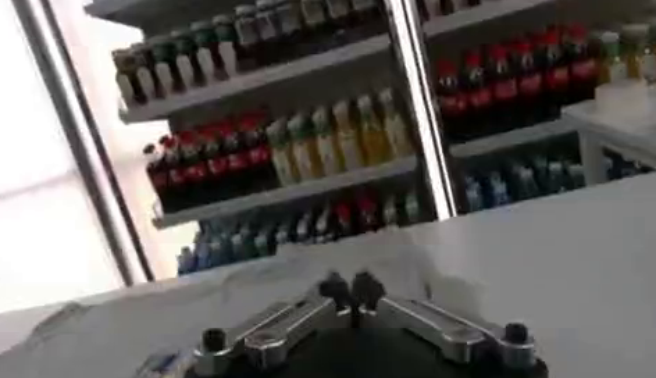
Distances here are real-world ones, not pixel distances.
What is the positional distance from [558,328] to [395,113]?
1.058 metres

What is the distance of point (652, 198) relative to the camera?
20.25 inches

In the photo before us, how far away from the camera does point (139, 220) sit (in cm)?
231.9

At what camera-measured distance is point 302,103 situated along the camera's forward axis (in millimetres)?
1714

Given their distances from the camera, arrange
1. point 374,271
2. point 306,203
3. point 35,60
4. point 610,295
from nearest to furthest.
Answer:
point 610,295, point 374,271, point 306,203, point 35,60

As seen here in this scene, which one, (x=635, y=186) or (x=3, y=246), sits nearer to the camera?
(x=635, y=186)

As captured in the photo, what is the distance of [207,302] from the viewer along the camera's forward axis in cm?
58.5

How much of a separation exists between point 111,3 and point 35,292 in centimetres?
182.4

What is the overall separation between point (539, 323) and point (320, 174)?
1.098 m

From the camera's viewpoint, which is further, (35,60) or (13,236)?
(13,236)

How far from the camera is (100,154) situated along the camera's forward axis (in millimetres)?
1425

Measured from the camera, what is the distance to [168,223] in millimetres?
1549

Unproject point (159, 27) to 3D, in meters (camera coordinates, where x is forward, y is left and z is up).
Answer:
(1.744, 0.635, 0.609)

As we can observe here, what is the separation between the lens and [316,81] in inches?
66.44

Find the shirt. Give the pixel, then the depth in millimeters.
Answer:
[97,345], 549 millimeters

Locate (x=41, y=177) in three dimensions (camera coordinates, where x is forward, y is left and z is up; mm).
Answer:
(2342, 1450, 59)

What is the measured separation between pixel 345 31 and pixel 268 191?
53.7cm

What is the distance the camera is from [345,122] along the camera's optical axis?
1379 millimetres
